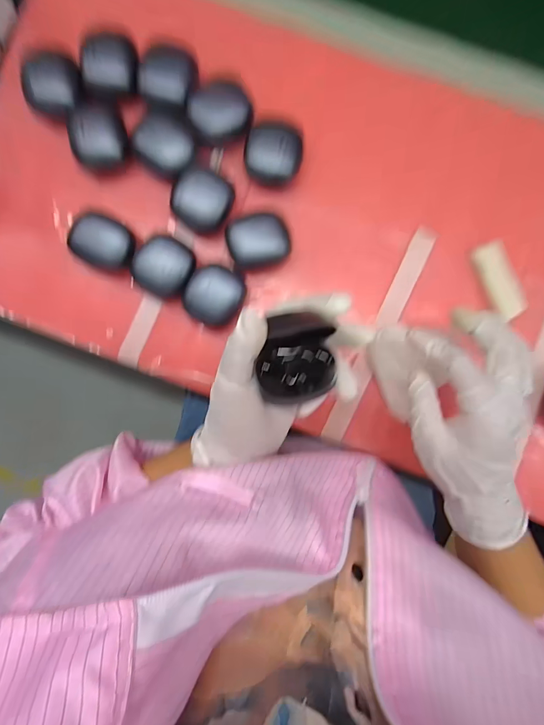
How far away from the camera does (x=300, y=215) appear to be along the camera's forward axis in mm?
322

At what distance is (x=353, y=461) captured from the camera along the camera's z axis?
0.914 feet

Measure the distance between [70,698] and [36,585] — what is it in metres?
0.061

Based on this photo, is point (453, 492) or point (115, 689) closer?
point (115, 689)

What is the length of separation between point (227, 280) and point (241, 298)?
0.021 m

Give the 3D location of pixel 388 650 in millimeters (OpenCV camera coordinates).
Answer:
(68, 168, 203)

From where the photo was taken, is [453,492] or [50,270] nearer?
[453,492]

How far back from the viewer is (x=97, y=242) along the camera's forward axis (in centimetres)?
30.9

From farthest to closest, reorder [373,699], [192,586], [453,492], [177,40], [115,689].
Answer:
[177,40] > [453,492] > [373,699] > [192,586] > [115,689]

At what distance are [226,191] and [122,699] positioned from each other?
12.77 inches

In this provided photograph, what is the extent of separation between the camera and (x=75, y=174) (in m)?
0.324

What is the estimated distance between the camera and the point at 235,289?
30.6cm

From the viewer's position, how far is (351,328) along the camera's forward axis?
23.1 cm

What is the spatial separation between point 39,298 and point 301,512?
31.2 cm

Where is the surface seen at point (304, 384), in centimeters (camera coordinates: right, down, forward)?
(2.2, 1.5, 23.7)

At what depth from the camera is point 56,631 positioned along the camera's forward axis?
0.137 meters

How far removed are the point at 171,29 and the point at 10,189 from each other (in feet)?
0.675

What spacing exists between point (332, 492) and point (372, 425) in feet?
0.300

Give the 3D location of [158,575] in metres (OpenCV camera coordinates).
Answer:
(-0.056, 0.105, 0.171)

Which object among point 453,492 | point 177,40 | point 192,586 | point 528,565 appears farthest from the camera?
point 177,40

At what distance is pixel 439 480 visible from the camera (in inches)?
9.90

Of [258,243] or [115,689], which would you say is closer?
[115,689]

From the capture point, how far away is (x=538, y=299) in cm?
31.6
